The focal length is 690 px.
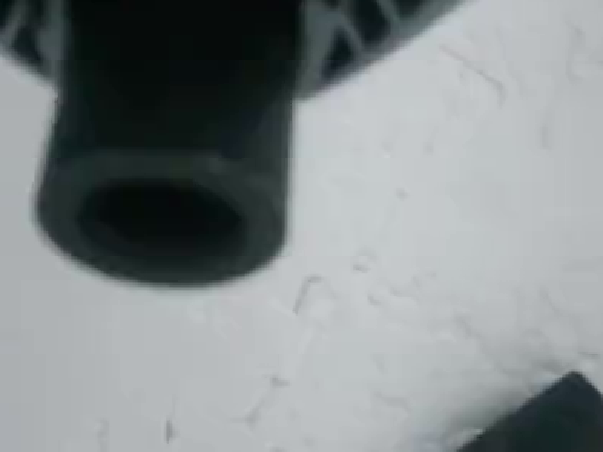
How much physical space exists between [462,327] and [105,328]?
0.12 m

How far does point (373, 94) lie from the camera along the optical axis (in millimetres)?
221

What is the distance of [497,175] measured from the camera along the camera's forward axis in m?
0.21

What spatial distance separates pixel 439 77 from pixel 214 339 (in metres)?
0.11

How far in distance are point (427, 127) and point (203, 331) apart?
98mm

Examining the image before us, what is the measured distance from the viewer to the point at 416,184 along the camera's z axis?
217mm

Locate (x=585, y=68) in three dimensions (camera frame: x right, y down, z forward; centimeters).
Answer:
(8.6, -4.8, 20.8)

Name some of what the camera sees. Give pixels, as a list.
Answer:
- black sleeve (172,71)

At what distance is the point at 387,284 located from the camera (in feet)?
0.71

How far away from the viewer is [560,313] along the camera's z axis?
20.6 centimetres

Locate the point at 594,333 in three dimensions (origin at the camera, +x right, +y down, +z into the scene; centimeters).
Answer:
(8.6, 3.2, 20.4)

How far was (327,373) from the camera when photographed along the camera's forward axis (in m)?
0.22

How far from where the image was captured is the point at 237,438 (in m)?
0.23

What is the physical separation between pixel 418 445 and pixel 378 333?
1.38 inches

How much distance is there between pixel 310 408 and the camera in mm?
221
